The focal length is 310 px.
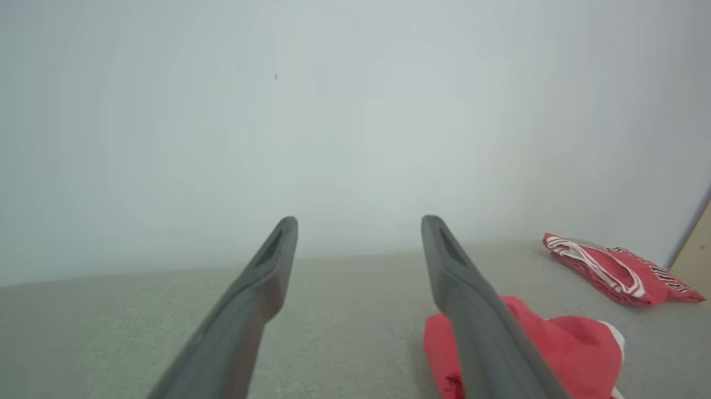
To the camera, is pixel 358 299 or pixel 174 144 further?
pixel 174 144

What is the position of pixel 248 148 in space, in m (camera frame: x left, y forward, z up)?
(0.176, 0.508, 0.083)

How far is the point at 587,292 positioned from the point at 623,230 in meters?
0.63

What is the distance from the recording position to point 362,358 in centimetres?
27.8

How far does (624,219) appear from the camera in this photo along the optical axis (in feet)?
2.80

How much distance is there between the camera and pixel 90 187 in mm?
456

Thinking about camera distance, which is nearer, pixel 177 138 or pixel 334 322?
pixel 334 322

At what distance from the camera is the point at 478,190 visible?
2.233 ft

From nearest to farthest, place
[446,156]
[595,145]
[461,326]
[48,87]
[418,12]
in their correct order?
[461,326] → [48,87] → [418,12] → [446,156] → [595,145]

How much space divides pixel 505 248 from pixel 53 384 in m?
0.61

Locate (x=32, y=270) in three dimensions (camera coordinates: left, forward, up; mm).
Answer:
(528, 467, -114)

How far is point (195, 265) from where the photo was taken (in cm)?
54.6

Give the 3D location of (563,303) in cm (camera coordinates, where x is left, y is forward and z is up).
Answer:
(-28.0, 39.6, -13.9)

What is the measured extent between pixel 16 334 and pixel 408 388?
373 millimetres

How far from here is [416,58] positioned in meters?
0.54

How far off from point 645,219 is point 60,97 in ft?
4.50

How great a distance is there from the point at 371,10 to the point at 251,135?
27.7 cm

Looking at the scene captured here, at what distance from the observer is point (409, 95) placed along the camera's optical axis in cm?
56.0

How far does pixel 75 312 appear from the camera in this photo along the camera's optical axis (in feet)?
0.98

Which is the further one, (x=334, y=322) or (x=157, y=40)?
(x=157, y=40)

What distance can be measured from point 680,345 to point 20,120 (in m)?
0.92

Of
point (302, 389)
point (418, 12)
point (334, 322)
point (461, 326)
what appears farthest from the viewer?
point (418, 12)

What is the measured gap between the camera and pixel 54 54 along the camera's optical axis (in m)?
0.39
